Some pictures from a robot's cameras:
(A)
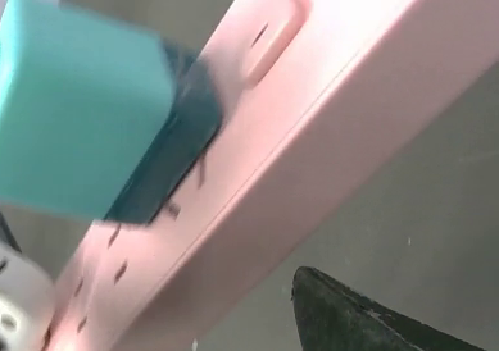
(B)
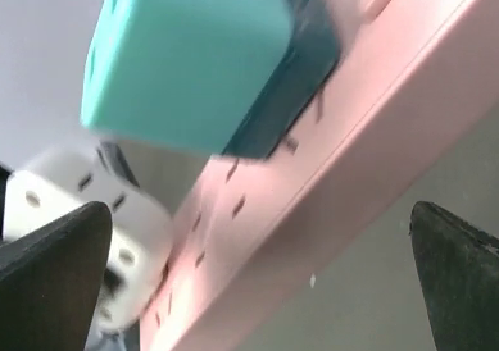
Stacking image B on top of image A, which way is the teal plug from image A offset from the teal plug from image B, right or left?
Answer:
left
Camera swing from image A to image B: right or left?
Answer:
left
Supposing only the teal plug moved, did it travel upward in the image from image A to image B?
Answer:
yes
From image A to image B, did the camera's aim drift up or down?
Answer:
down
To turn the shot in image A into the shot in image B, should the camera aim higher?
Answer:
no
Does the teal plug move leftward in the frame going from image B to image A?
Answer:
yes
